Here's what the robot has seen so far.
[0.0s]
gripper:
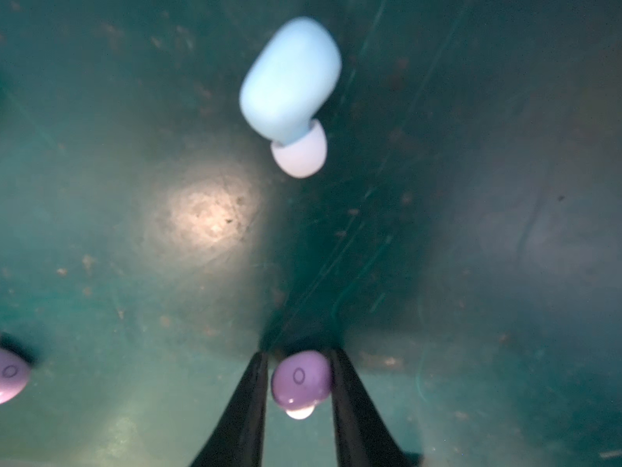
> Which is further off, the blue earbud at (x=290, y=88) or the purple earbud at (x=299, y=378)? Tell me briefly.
That would be the purple earbud.
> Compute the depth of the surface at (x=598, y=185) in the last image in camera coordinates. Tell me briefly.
Around 0.068 metres.
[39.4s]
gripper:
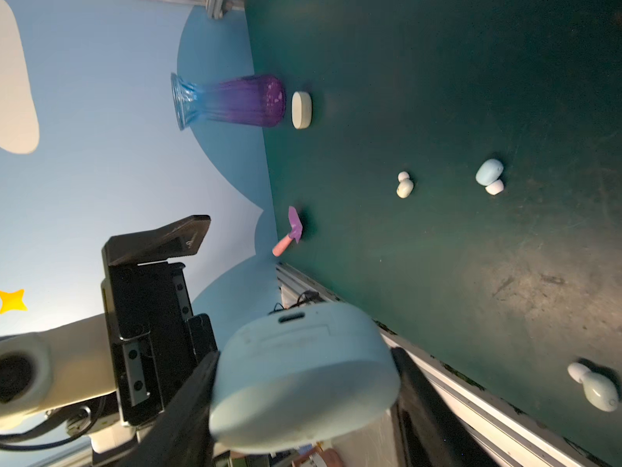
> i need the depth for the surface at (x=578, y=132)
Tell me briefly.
The depth is 0.184 metres.
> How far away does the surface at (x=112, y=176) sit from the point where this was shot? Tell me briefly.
Looks like 0.608 metres.
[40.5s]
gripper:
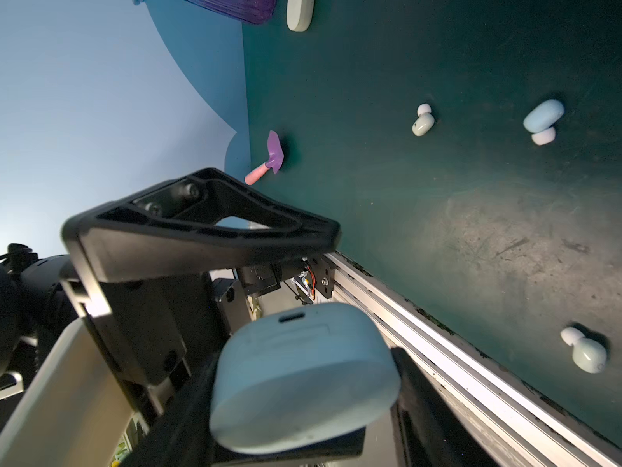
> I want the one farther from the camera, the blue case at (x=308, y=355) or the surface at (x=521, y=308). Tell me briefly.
The surface at (x=521, y=308) is the more distant one.
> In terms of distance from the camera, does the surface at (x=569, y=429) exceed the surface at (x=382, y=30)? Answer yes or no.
No.
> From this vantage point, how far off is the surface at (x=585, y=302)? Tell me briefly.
Around 0.201 metres.
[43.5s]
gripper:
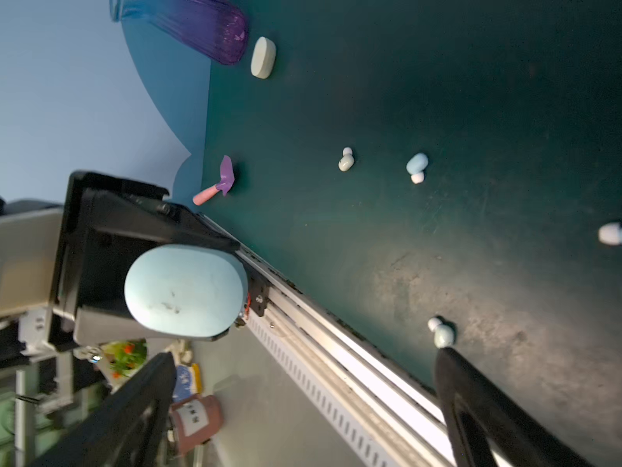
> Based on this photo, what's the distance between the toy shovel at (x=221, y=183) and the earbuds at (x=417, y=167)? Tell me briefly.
Close to 0.447 metres.
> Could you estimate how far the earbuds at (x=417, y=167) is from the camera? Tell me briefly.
Looks like 0.265 metres.
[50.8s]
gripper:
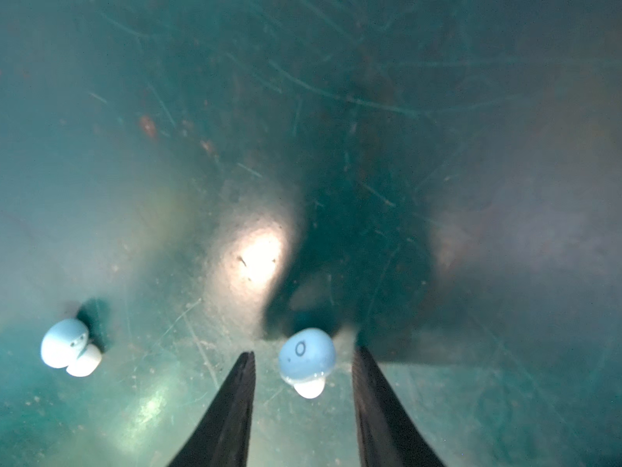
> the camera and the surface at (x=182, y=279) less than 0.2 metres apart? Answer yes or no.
Yes.
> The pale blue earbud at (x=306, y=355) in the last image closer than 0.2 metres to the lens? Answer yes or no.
Yes.
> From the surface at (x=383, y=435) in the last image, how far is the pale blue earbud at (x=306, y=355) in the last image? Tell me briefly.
Just about 0.032 metres.
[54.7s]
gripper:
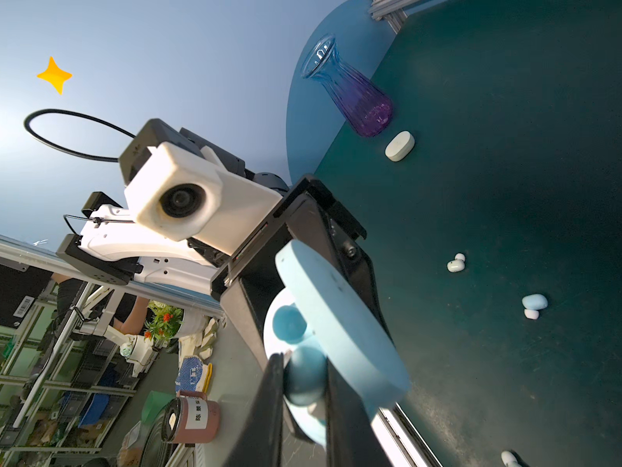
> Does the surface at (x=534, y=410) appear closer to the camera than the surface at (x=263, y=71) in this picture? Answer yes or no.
Yes.
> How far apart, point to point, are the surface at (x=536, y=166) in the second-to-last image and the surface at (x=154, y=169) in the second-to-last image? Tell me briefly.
Roughly 0.109 metres in a straight line.
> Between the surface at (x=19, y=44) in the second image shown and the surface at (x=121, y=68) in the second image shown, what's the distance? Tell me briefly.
approx 0.189 metres
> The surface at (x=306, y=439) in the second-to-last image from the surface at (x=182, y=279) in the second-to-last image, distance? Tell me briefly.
0.091 metres or so.
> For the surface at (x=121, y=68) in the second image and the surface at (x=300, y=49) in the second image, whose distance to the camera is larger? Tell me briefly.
The surface at (x=121, y=68) in the second image is the farther one.
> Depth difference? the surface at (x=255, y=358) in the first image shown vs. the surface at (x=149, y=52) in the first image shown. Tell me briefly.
I'd say 0.041 metres.
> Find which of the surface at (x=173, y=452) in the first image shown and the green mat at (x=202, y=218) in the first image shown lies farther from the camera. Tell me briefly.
I think the surface at (x=173, y=452) in the first image shown.
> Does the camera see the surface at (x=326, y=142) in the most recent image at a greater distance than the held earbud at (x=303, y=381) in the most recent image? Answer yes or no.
Yes.
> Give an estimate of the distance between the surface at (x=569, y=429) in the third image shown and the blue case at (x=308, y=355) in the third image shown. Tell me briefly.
About 0.276 metres.
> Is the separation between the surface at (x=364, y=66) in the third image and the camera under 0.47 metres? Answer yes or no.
Yes.
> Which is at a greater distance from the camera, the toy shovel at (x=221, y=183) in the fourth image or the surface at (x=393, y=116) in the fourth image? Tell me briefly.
Looks like the toy shovel at (x=221, y=183) in the fourth image.
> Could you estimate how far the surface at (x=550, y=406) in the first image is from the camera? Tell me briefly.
Looks like 0.105 metres.
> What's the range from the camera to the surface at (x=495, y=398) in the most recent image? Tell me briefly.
I'd say 0.314 metres.
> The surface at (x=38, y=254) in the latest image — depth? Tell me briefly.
Around 0.552 metres.
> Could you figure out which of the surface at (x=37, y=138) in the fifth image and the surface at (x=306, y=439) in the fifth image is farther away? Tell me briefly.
The more distant is the surface at (x=306, y=439) in the fifth image.
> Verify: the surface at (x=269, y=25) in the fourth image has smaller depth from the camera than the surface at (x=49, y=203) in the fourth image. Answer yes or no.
No.
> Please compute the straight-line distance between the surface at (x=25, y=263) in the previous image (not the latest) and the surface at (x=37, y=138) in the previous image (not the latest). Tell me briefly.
Just about 0.058 metres.
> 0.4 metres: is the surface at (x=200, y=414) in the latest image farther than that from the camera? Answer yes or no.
Yes.
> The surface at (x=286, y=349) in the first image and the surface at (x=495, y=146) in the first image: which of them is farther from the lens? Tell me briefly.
The surface at (x=286, y=349) in the first image, by depth.
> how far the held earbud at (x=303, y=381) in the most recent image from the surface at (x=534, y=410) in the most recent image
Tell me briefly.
Straight line: 0.328 metres.
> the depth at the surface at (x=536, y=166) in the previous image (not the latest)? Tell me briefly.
Roughly 0.069 metres from the viewpoint.
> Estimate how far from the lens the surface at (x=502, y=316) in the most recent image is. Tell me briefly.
Roughly 0.337 metres.
